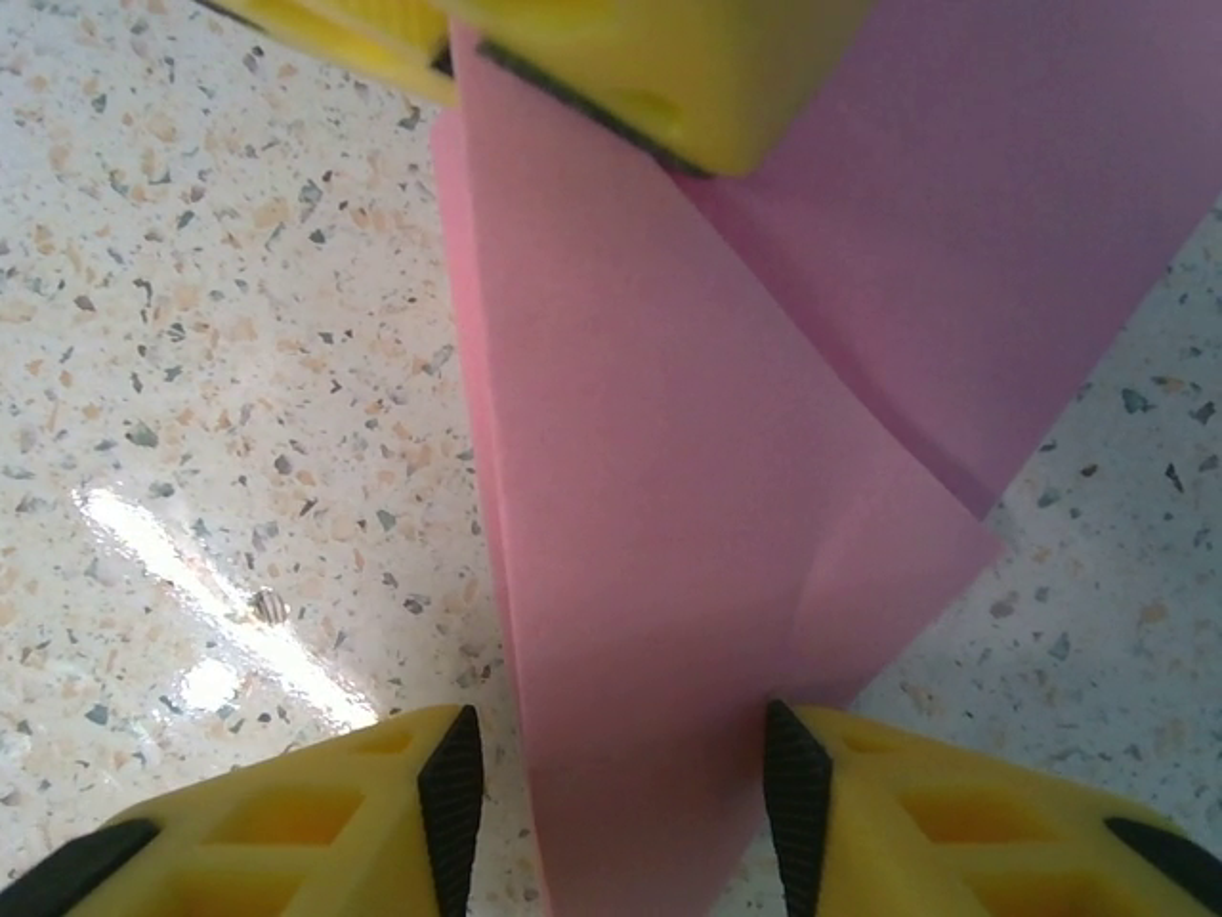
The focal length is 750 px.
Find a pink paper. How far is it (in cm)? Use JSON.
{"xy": [715, 535], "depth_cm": 10.1}
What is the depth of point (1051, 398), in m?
0.105
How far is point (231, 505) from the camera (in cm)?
10.5
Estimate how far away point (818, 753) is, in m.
0.075
